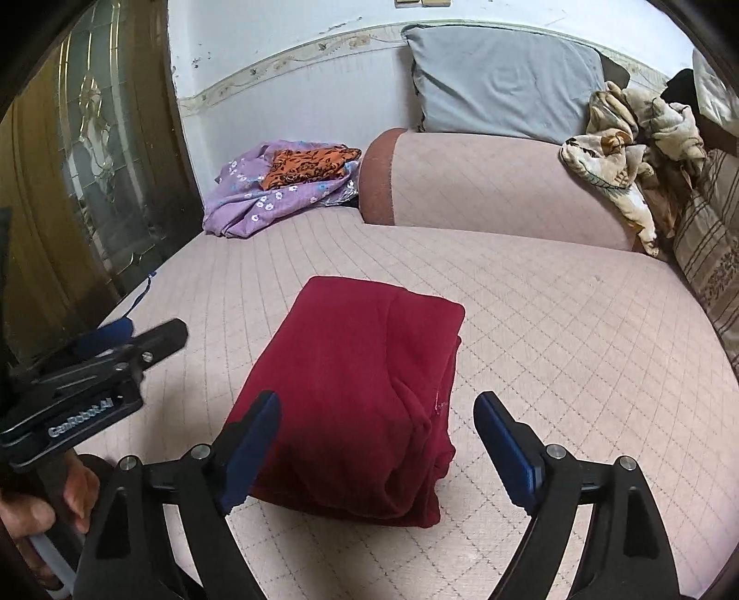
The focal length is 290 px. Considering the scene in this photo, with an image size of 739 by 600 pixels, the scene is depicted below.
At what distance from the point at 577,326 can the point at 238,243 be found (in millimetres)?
715

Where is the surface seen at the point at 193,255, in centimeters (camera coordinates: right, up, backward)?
(-47.4, 16.0, -62.8)

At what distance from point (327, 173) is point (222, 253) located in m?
0.34

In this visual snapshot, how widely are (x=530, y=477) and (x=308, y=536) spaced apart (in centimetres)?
19.4

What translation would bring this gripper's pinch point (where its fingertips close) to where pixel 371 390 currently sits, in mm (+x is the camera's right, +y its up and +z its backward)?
(-4, -22, -92)

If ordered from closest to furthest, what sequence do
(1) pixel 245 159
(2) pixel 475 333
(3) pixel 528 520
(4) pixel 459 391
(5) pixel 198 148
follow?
(3) pixel 528 520 < (4) pixel 459 391 < (2) pixel 475 333 < (1) pixel 245 159 < (5) pixel 198 148

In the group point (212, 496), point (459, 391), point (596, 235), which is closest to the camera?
point (212, 496)

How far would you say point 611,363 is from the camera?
0.871ft

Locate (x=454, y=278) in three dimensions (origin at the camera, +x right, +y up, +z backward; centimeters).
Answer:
(12.5, 6.0, -43.2)

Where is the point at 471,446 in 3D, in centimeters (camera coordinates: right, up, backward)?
(8.6, -11.5, -22.5)

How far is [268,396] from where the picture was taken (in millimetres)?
104

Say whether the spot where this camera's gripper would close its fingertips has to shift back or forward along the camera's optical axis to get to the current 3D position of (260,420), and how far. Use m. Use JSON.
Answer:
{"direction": "back", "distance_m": 0.039}

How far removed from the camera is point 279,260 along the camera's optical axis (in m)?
0.54

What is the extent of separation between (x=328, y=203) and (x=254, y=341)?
0.48m

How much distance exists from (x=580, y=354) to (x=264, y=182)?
0.86m

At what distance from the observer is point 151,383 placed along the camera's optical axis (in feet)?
0.99

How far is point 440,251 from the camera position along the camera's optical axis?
0.51m

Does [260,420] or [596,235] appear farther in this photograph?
[596,235]

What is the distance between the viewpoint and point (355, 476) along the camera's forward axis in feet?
0.52

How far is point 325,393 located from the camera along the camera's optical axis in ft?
0.72

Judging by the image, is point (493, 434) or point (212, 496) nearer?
point (212, 496)

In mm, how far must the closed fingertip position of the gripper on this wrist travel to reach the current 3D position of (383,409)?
80

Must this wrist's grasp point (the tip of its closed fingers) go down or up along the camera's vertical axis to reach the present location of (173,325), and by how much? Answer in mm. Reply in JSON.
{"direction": "up", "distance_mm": 32}

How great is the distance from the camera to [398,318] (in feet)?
0.91

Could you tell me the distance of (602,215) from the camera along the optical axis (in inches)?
18.48

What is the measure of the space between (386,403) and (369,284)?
0.16m
